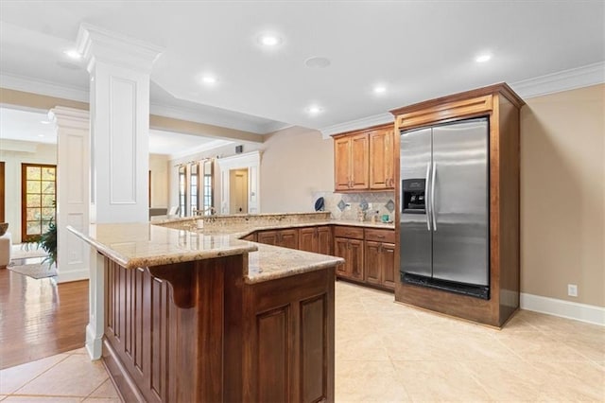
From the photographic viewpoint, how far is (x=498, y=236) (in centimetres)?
301

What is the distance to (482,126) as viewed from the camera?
3070 millimetres

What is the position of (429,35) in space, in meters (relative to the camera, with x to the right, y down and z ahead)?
(1.05, -1.37, 2.58)

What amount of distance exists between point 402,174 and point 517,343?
1962 mm

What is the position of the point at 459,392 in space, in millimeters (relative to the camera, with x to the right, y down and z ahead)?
(1031, 1248, 2039)

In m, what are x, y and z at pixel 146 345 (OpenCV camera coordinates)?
(-0.84, 0.78, 1.68)

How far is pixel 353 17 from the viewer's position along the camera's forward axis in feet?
7.67

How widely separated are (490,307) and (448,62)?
245cm

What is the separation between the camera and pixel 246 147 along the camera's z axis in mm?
7398

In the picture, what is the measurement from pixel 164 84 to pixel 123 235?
2.73m

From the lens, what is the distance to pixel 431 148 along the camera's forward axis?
3.40 meters

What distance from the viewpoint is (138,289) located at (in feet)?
5.89

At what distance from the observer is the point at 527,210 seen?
11.7 ft

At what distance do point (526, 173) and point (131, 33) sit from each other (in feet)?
13.8

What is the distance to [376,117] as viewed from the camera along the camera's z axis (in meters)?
4.94

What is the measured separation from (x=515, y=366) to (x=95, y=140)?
12.2ft

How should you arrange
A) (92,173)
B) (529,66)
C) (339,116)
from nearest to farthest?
1. (92,173)
2. (529,66)
3. (339,116)

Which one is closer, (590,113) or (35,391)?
(35,391)

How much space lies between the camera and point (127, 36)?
2.54 meters

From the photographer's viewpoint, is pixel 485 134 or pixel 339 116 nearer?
pixel 485 134

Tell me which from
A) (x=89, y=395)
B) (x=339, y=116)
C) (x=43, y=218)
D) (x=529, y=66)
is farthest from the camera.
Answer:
(x=43, y=218)

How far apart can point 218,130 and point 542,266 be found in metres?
5.51

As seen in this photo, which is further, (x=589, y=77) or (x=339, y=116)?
(x=339, y=116)
